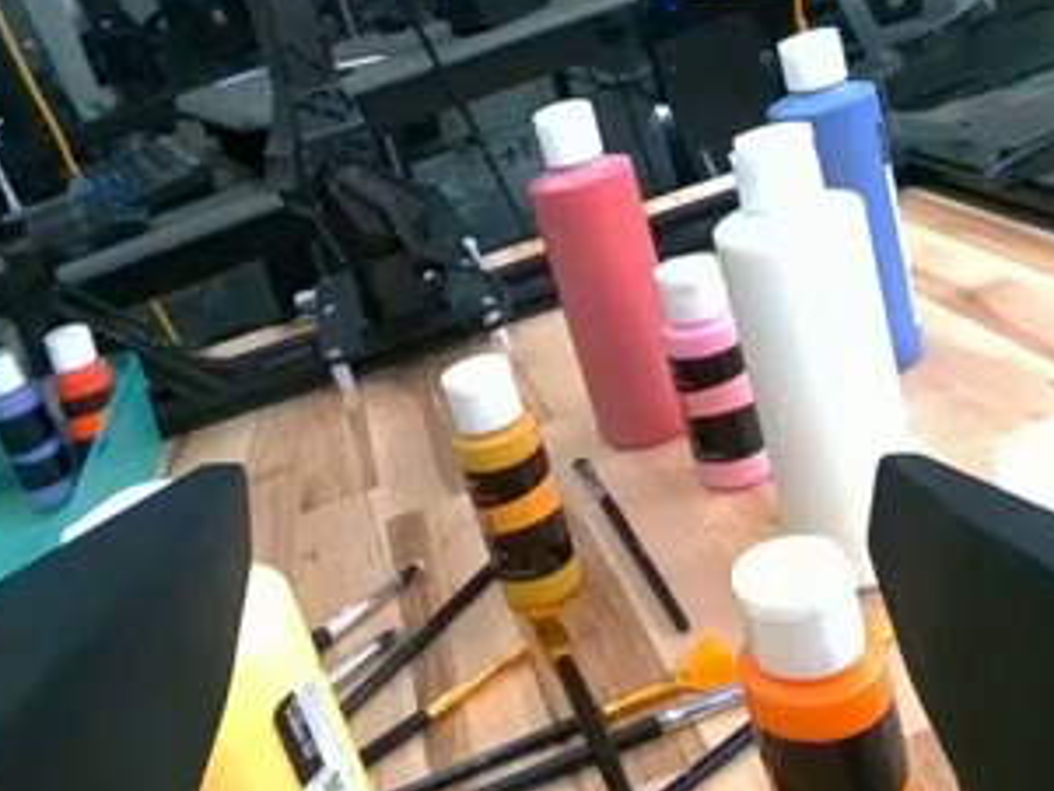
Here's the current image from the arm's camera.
Q1. What's the distance from my viewpoint to the pink bottle near 586,204?
A1. About 51.2 cm.

Q2. Give me the width of the pink bottle near 586,204, please.
A2. About 4.5 cm.

Q3. Distance, the orange-and-black striped bottle near 814,659 to the pink bottle near 586,204?
A3. About 29.3 cm.

Q4. Determine the length of the pink bottle near 586,204.
A4. About 16.9 cm.

Q5. What's the distance to the orange-and-black striped bottle near 814,659 from the camera position?
A5. About 24.7 cm.

